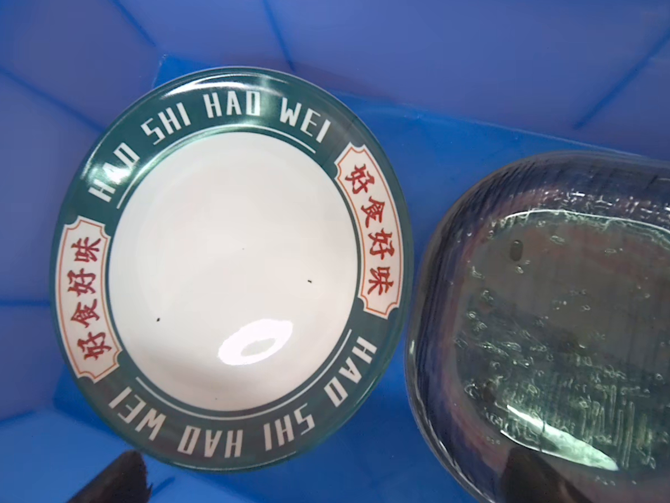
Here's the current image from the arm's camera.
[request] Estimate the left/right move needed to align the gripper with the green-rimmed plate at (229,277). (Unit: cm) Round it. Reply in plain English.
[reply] Close to 5 cm left.
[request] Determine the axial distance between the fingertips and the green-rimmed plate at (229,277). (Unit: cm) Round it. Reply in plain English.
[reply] I'd say 11 cm.
